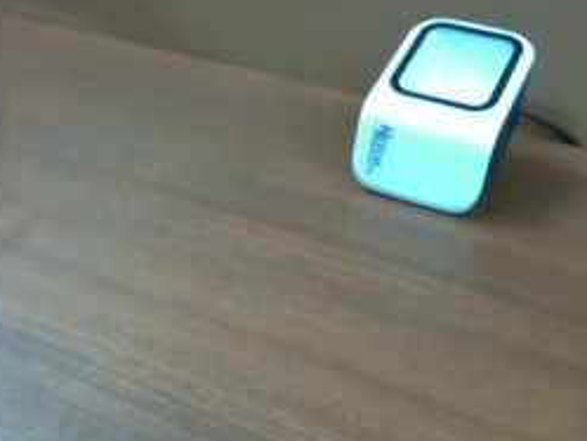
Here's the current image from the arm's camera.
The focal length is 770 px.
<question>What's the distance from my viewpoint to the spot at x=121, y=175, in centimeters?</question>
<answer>Around 52.1 cm.</answer>
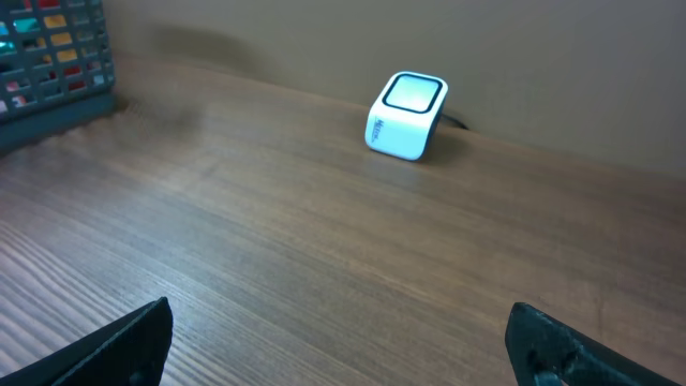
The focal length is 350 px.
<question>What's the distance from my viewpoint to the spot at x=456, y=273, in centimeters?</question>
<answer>Around 33.0 cm.</answer>
